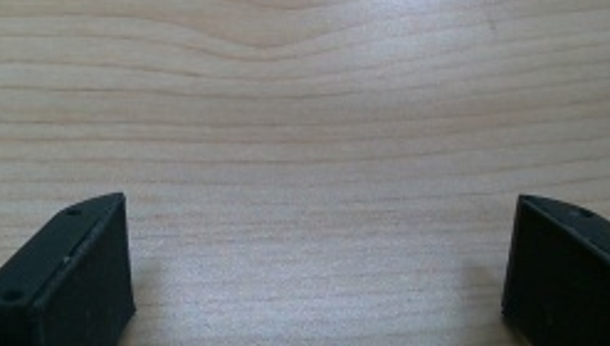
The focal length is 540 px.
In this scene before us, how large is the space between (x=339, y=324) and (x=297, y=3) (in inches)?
3.41

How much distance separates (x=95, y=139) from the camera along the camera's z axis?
4.69 inches

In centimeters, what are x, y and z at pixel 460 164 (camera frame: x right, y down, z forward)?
(3.4, -0.2, 12.1)

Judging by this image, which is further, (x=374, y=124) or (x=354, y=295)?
(x=374, y=124)

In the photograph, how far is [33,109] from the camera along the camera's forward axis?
12.3 centimetres

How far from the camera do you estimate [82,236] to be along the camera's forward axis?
7.3cm

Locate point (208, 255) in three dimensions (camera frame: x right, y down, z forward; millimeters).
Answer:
(-19, 17, 106)

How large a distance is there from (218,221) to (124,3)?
7.1 cm

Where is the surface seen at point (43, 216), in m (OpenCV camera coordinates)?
(-0.055, 0.009, 0.108)

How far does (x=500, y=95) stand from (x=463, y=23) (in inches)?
0.97

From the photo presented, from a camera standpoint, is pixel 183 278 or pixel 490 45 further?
pixel 490 45

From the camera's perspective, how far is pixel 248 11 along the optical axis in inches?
5.63

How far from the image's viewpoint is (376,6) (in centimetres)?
14.6

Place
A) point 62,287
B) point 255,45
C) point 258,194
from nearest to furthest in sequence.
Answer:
point 62,287, point 258,194, point 255,45

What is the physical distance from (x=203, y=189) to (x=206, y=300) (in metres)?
0.025

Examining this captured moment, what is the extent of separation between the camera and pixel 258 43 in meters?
0.137

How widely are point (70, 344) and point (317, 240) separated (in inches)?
2.17

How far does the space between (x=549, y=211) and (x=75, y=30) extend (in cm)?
11.8

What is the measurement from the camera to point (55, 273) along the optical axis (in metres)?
0.064

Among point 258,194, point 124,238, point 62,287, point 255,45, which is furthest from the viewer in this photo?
point 255,45

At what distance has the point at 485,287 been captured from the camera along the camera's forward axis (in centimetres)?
10.6

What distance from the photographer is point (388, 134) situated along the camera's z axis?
0.408ft
